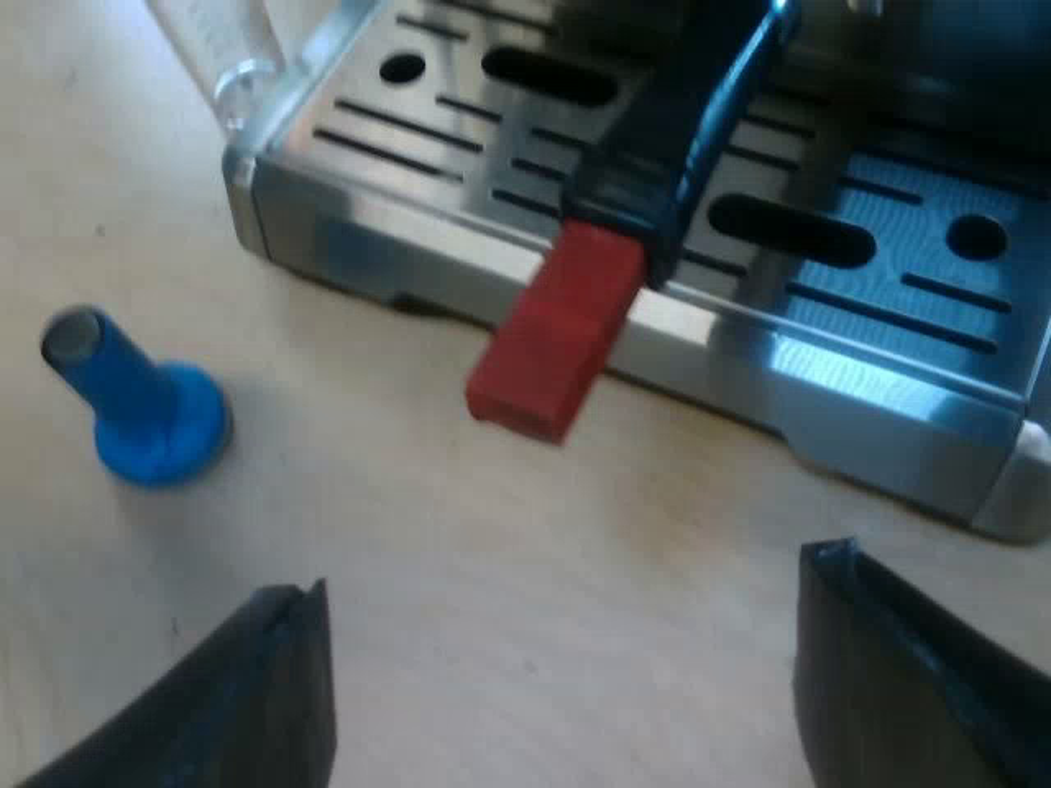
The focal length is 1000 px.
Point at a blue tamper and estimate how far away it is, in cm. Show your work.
Pixel: (145, 411)
Edge pixels: (41, 352), (215, 456)
Size in pixels = sqrt((215 - 41)^2 + (456 - 352)^2) = 203 px
True size ≈ 7.3 cm
Depth = focal length * true size / size in pixels = 1000 * 7.3 / 203 = 36.0 cm
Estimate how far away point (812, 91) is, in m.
0.364
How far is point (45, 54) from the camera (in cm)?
51.8
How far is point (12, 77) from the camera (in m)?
0.513
